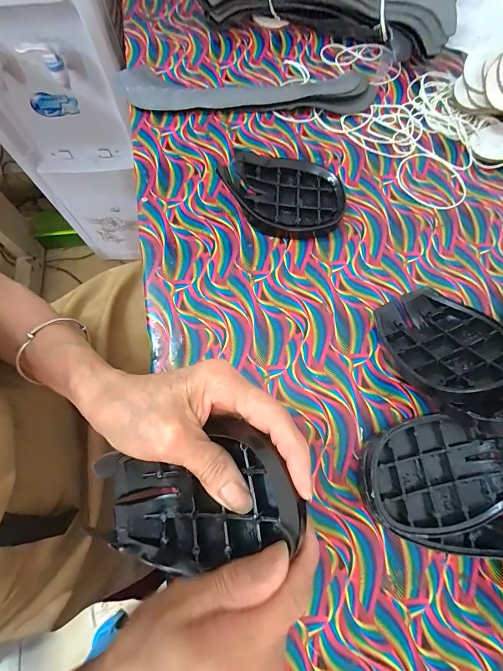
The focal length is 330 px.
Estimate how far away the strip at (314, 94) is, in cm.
41.4
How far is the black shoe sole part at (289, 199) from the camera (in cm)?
35.8
